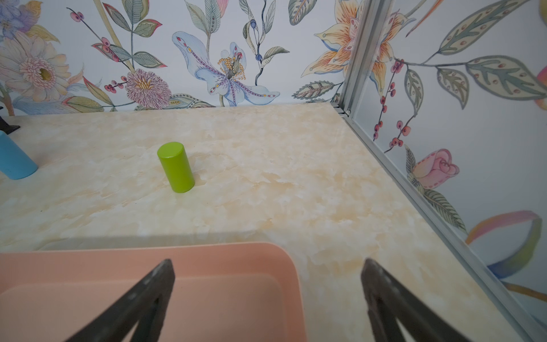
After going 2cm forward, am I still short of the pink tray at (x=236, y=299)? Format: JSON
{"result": true}
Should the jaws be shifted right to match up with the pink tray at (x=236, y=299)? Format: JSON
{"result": false}
